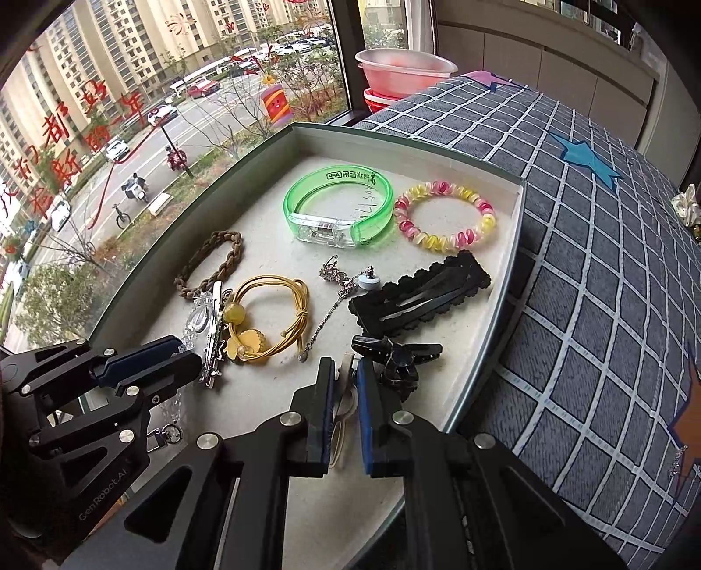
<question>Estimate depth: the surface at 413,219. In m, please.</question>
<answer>0.170 m.</answer>
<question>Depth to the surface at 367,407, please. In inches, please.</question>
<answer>3.4 in.</answer>
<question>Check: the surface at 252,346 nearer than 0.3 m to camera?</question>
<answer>Yes.</answer>
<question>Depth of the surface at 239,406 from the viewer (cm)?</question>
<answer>12.7 cm.</answer>
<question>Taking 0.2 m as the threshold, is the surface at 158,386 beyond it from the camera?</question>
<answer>No.</answer>
